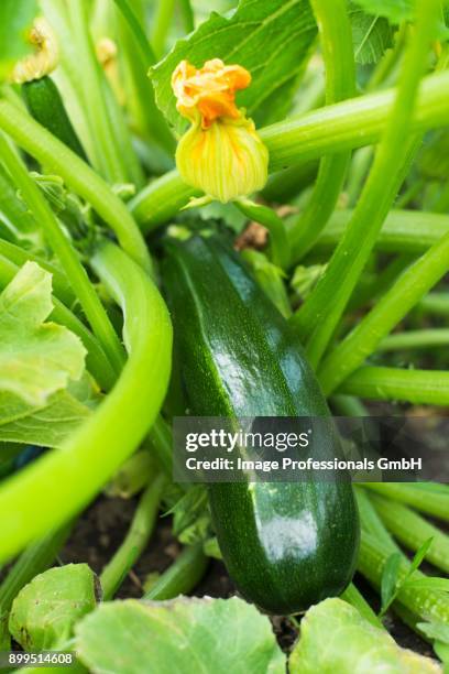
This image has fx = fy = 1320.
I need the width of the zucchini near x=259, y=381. 6.9 centimetres or so.
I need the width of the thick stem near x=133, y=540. 1.2 centimetres or so.
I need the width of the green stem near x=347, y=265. 1.6 centimetres or so.
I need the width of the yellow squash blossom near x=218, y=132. 3.6 centimetres or so.
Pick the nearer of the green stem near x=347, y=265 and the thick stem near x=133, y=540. The green stem, I think.
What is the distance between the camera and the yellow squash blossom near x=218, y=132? I'd estimate 61.9 centimetres.
